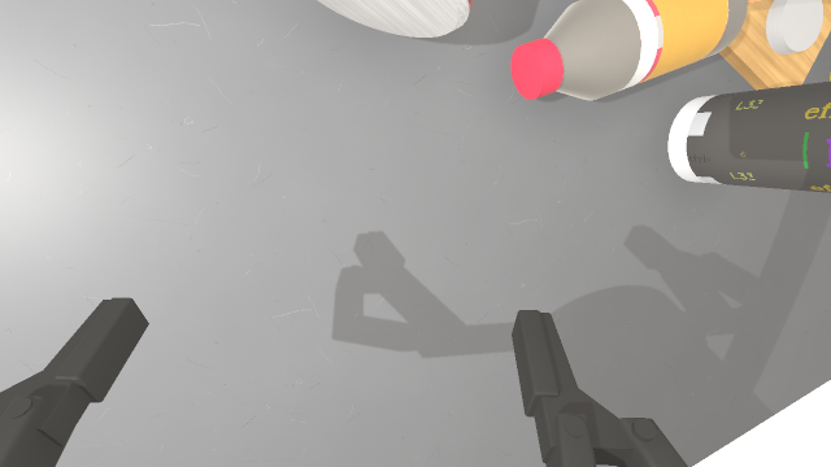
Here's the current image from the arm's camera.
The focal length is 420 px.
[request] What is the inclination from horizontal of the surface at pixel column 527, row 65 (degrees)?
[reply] 90
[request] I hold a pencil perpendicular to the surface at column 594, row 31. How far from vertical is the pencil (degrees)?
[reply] 37
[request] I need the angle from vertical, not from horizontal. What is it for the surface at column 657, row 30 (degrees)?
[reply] 88
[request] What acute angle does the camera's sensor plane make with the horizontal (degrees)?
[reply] 22
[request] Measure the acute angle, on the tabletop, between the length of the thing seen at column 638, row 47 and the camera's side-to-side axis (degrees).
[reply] 19
